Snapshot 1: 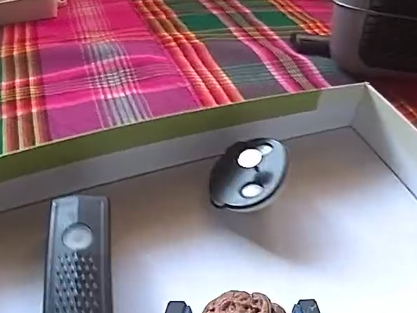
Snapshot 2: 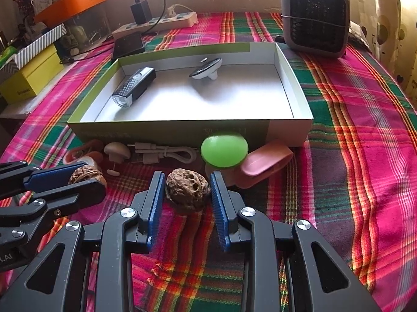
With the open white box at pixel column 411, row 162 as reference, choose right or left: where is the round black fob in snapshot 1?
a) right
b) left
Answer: b) left
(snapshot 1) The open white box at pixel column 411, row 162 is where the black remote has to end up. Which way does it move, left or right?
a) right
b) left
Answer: a) right
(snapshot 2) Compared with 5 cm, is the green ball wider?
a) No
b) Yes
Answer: a) No
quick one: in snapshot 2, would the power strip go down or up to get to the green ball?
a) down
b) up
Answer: a) down
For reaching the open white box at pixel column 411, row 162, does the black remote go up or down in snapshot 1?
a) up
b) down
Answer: a) up
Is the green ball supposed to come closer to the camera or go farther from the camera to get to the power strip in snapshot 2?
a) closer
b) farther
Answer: b) farther
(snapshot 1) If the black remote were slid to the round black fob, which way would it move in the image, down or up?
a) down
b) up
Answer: b) up
